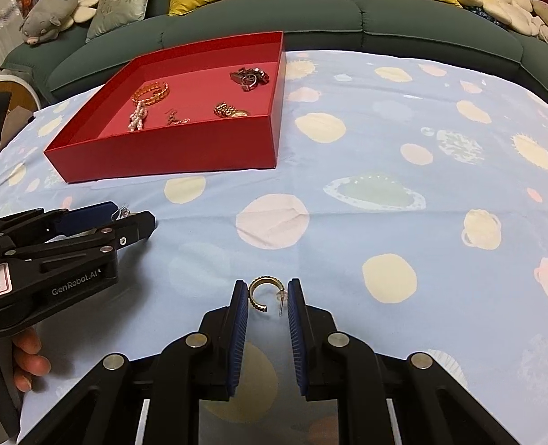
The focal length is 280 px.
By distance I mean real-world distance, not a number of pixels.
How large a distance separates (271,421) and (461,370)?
105mm

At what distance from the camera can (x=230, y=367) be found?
0.07 metres

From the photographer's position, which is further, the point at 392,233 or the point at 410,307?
the point at 392,233

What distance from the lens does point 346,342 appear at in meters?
0.08

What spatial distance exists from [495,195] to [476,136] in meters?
0.08

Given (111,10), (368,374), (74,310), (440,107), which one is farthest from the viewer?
(111,10)

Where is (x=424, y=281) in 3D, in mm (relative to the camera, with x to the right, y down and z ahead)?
(90, 35, 144)

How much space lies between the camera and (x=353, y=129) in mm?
234

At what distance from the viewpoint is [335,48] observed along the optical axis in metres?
0.77

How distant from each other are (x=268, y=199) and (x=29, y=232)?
17.5 cm

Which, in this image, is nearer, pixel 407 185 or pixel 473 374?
pixel 473 374

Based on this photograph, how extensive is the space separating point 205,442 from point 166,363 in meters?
0.08

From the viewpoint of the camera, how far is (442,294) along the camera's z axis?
13.8 cm

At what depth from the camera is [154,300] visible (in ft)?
0.51

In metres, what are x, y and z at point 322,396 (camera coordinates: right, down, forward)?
(0.014, 0.050, 0.068)

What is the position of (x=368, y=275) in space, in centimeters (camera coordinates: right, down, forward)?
(5.5, 3.1, 15.2)

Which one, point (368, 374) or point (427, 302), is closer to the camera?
point (368, 374)

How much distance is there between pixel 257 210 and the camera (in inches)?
7.45

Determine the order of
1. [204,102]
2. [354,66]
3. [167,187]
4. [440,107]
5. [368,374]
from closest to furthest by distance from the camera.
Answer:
[368,374] → [167,187] → [440,107] → [204,102] → [354,66]

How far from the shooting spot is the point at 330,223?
17.6 cm

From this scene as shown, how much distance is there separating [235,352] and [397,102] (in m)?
0.29

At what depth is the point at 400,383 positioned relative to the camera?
0.211 feet

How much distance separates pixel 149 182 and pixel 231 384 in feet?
0.64
